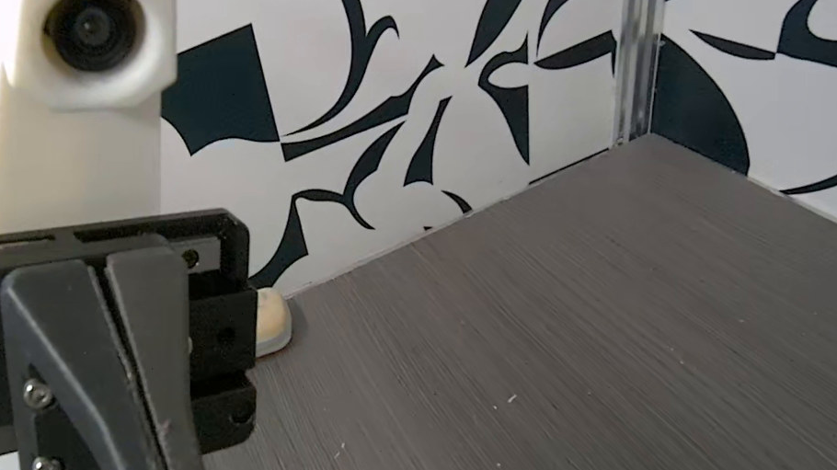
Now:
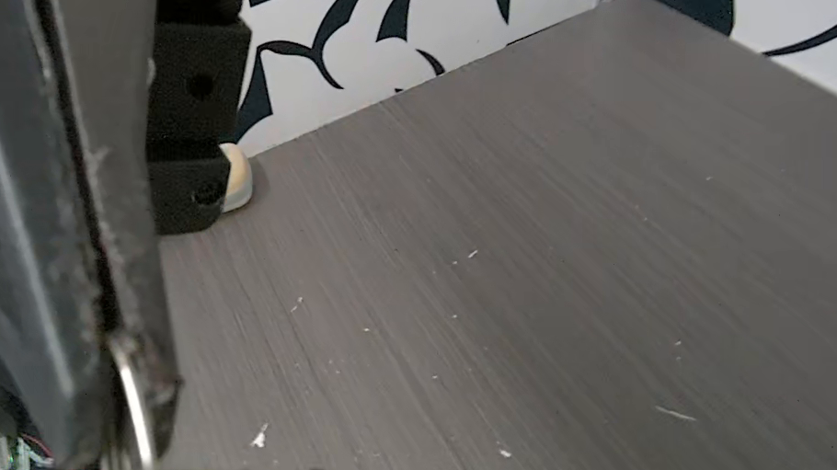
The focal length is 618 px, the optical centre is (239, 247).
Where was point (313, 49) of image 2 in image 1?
[344, 195]
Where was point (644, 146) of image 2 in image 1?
[673, 286]
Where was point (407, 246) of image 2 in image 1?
[446, 389]
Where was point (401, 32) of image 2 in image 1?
[427, 176]
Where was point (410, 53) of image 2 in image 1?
[437, 195]
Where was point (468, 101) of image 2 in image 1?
[496, 242]
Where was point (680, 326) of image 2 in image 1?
out of view
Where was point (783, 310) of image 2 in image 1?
[835, 461]
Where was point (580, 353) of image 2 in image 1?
out of view
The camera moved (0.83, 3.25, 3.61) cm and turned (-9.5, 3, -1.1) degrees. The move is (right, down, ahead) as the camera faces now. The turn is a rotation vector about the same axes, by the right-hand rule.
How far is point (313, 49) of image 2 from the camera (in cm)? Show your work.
Same point in image 1: (344, 195)
Lens distortion: small, but non-square pixels can throw off triangulation
Estimated depth ≈ 74.9 cm
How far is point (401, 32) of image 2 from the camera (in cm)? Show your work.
Same point in image 1: (427, 176)
Lens distortion: small, but non-square pixels can throw off triangulation
Estimated depth ≈ 76.9 cm
